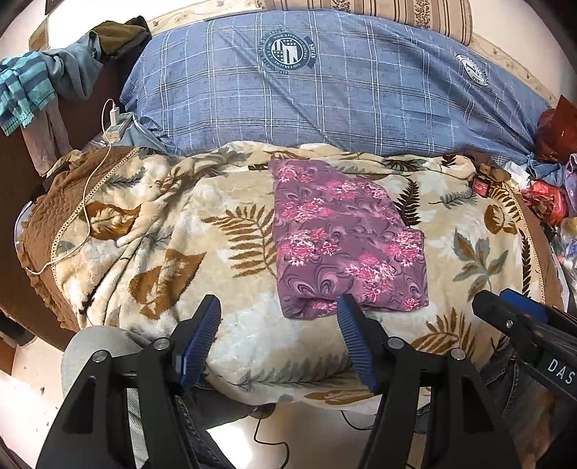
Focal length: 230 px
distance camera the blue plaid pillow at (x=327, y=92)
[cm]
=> 51.7
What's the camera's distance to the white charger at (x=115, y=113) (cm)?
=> 47.2
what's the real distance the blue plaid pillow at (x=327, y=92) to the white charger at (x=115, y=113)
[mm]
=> 632
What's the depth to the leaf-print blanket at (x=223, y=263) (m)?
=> 0.329
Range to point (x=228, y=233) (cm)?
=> 36.6
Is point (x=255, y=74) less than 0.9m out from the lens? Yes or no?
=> yes
